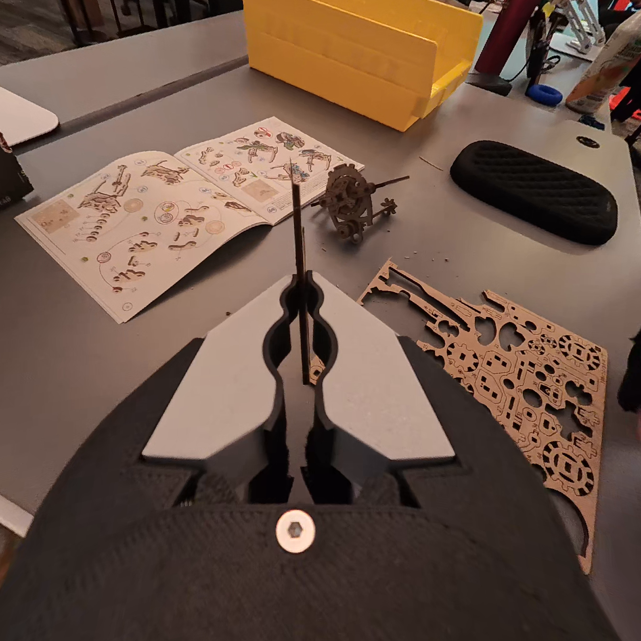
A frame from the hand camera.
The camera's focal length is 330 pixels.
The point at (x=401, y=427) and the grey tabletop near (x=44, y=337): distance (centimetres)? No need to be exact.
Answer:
It's about 23 centimetres.
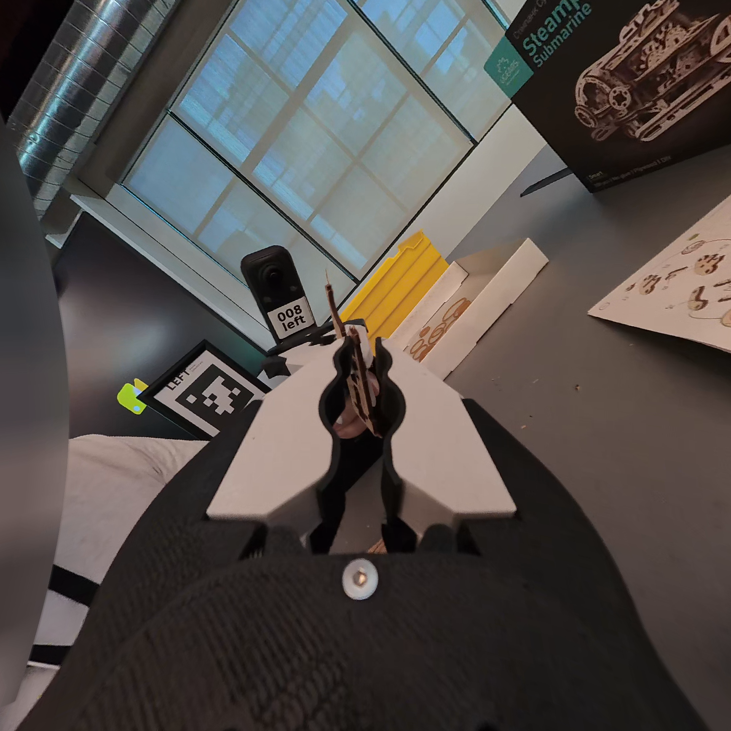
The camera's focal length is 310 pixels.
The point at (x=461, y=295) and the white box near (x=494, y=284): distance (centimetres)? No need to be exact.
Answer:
It's about 14 centimetres.
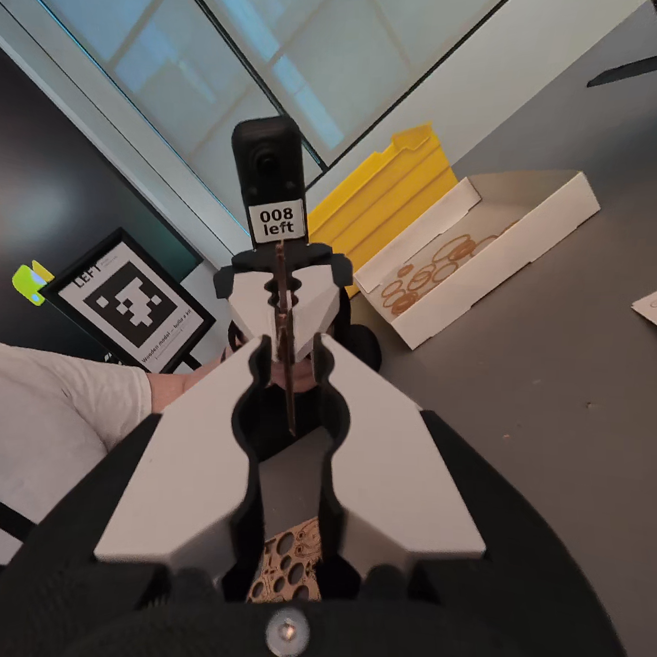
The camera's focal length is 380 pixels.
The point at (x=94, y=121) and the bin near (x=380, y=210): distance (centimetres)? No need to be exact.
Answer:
It's about 268 centimetres.
